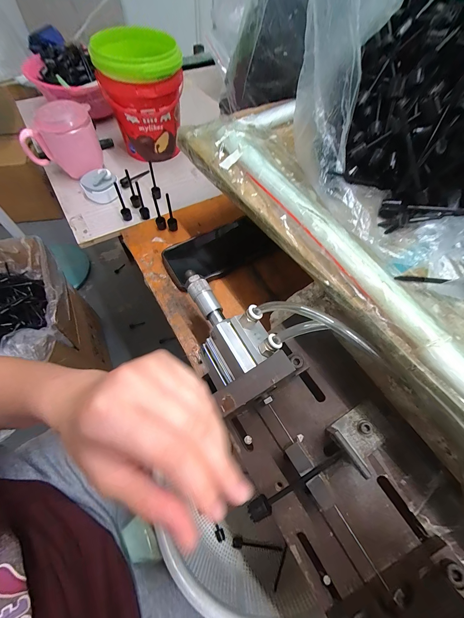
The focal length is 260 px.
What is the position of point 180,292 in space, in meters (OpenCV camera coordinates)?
(-0.072, -0.022, 0.362)

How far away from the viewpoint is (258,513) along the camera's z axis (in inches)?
8.22

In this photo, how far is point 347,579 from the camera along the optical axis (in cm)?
20.7

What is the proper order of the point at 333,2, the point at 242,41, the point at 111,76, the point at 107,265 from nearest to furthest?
the point at 333,2 < the point at 242,41 < the point at 111,76 < the point at 107,265

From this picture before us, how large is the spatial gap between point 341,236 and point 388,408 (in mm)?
166

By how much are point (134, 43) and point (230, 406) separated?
1.918 ft

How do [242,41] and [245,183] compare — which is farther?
[242,41]

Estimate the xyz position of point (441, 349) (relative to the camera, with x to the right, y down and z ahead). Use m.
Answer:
(0.136, 0.026, 0.169)

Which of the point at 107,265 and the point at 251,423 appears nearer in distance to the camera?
the point at 251,423

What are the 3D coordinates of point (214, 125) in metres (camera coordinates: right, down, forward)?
(-0.022, -0.223, 0.315)

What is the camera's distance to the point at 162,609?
32.2cm

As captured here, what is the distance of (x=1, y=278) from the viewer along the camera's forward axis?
752mm

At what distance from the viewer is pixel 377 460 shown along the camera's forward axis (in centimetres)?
22.8

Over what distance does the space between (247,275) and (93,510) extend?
37.2 cm

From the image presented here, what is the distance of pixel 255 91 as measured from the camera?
376 mm

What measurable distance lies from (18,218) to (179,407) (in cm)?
174.0

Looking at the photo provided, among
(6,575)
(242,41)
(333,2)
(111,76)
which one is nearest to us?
(333,2)

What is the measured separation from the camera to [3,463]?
1.090ft

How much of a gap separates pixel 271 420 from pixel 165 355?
141 mm

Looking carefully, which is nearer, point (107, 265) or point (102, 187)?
point (102, 187)

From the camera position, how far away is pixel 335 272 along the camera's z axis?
212 mm

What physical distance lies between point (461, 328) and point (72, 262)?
144.4 cm

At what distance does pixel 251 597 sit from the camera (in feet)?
1.278
